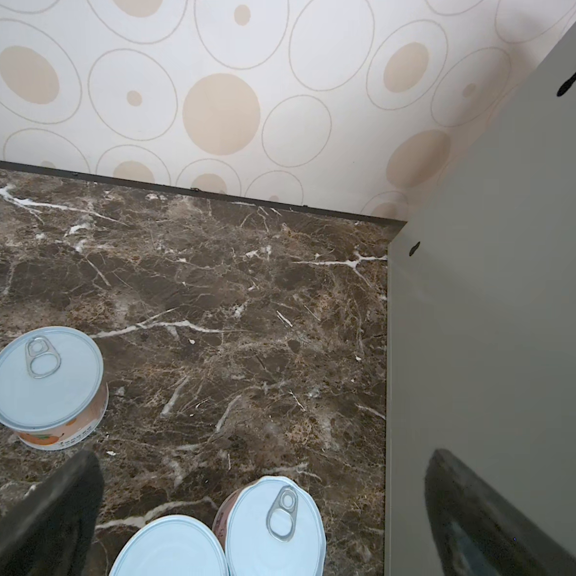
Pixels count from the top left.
Operator: Is the whole salmon can at column 46, row 394 left or right of the robot hand?
Options: right | left
Robot: left
Operator: How far in front of the tool tip does the whole salmon can at column 46, row 394 sit along the gripper's pointing direction, ignoring sideways offset?
Options: 54.9 cm | 5.6 cm | 25.6 cm | 11.9 cm
Robot: 11.9 cm
